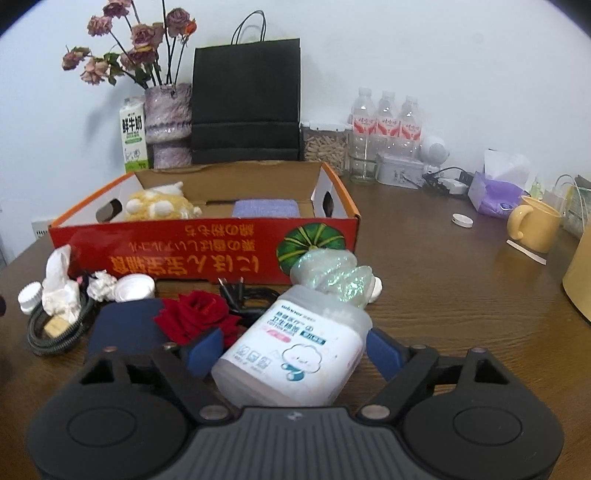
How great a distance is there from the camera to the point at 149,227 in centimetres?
21.3

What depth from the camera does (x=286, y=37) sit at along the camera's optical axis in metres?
0.513

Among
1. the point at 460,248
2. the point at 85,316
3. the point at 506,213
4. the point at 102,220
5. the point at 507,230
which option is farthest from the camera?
the point at 506,213

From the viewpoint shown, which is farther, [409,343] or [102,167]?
[102,167]

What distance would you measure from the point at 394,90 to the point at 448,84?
16.5cm

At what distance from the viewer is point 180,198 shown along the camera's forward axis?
31.7 cm

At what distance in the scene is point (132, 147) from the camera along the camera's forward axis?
1.933ft

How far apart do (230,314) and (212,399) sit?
132mm

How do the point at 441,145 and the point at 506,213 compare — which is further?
the point at 441,145

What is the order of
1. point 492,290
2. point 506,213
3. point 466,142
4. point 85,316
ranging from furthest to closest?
1. point 466,142
2. point 506,213
3. point 492,290
4. point 85,316

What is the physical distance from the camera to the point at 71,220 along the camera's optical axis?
24.5cm

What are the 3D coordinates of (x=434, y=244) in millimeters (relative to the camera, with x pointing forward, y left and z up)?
(344, -191, 30)

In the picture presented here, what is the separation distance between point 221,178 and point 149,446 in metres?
0.426

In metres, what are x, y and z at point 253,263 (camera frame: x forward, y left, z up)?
(0.239, 0.037, 0.003)

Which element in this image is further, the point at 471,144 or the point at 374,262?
the point at 471,144

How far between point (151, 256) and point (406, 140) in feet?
2.067

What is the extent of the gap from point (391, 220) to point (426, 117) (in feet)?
1.422

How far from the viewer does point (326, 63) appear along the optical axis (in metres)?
0.550

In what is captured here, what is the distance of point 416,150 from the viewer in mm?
610

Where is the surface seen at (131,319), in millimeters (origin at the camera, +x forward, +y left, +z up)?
(176, 123, -39)

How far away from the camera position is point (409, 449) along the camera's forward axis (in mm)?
42

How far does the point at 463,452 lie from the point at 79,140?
1104 mm

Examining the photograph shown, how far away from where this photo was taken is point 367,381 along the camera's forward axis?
17.3 centimetres
